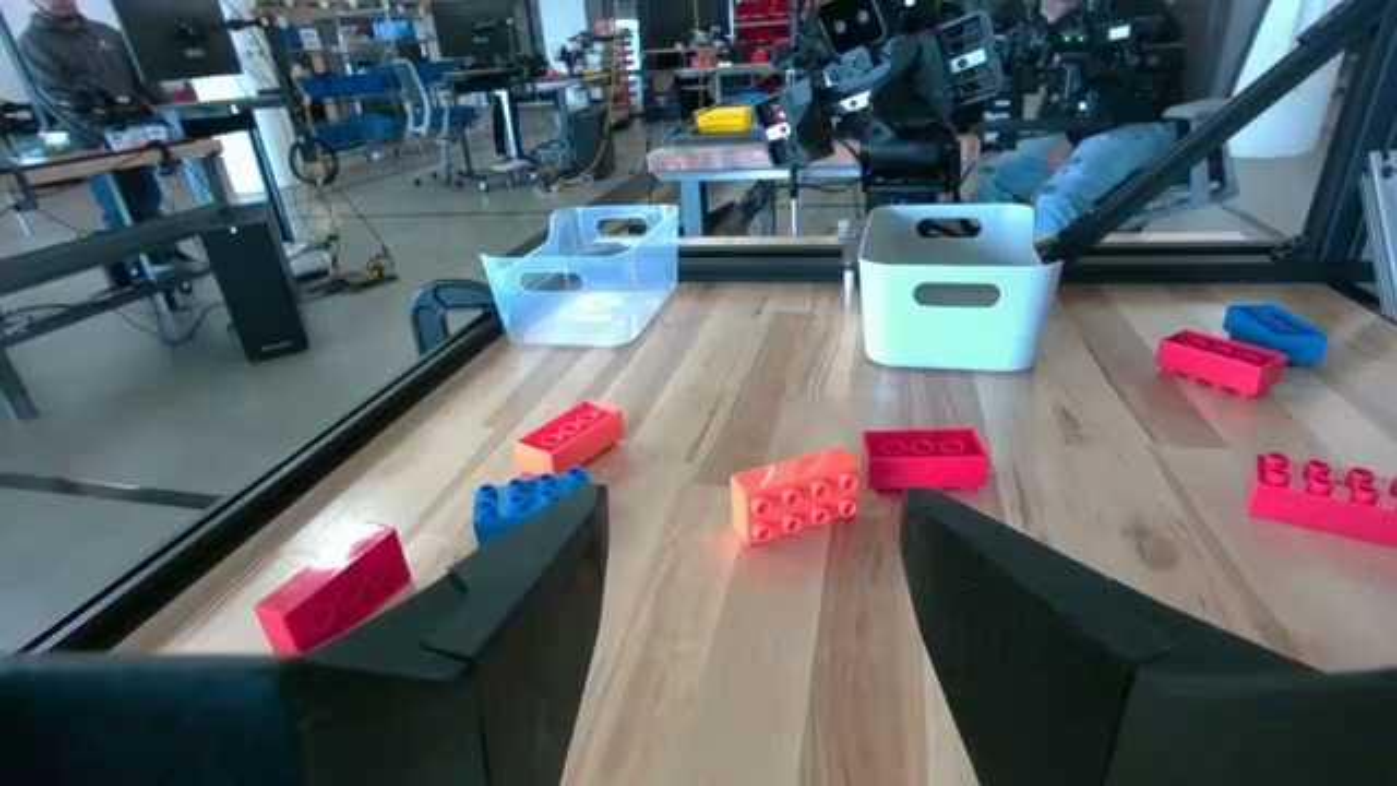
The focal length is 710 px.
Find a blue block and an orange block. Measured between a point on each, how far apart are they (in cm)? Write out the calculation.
Blue block: at (1262, 326), depth ≈ 50.8 cm
Orange block: at (793, 494), depth ≈ 35.7 cm
Offset in the image plane ≈ 37.5 cm
Depth offset = 50.8 − 35.7 = 15.1 cm
Straight-line distance = √(offset in the image plane² + depth offset²) = √(37.5² + 15.1²) = 40.4 cm
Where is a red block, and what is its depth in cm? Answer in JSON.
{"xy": [332, 597], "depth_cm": 31.2}
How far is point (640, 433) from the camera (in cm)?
47.2
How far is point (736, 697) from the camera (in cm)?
26.9
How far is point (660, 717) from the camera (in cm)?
26.3
